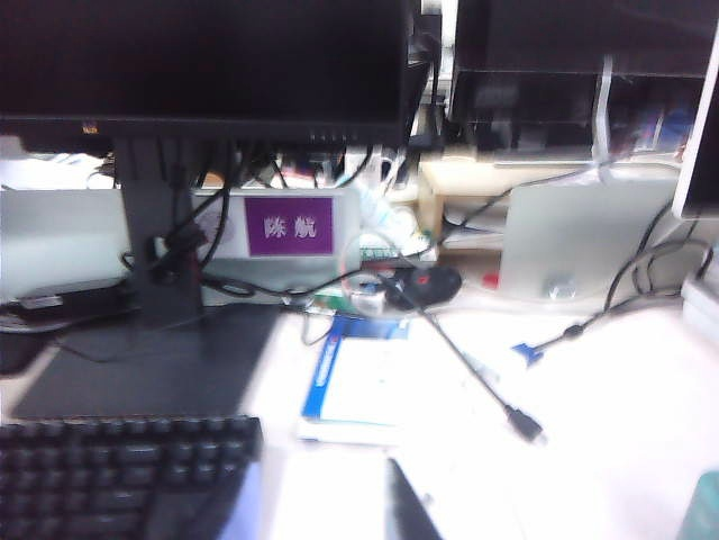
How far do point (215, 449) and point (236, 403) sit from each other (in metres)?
0.088

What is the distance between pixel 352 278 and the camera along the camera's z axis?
0.638 m

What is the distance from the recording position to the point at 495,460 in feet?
1.404

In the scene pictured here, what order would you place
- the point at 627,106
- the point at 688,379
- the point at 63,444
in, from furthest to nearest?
the point at 627,106
the point at 688,379
the point at 63,444

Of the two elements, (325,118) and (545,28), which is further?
(545,28)

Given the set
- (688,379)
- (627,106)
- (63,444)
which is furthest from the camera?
(627,106)

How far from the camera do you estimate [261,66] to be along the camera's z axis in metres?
0.398

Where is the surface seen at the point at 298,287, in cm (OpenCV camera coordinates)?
(-8.9, 2.0, 63.8)

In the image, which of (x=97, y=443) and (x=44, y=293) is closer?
(x=97, y=443)

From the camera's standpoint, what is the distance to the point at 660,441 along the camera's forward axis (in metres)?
0.444

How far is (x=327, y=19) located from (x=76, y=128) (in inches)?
8.75

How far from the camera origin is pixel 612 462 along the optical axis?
42.3cm

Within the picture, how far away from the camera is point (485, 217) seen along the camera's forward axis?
68.4cm

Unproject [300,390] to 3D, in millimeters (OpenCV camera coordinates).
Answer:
(-69, 120, 510)

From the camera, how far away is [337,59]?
1.303ft

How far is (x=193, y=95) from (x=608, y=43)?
1.675 ft

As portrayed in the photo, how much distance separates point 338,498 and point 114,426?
18.1 centimetres

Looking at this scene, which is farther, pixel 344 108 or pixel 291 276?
pixel 291 276

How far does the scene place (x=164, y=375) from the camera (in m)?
0.505

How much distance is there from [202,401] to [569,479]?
1.057ft

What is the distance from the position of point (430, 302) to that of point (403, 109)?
0.265m

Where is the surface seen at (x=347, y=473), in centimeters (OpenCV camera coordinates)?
(-1.7, 16.4, 41.7)

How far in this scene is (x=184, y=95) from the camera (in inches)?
15.86
